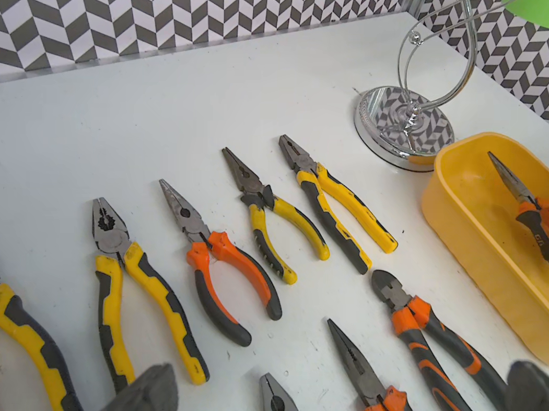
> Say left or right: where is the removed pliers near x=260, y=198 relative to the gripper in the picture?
left
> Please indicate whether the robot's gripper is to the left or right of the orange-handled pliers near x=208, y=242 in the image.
right
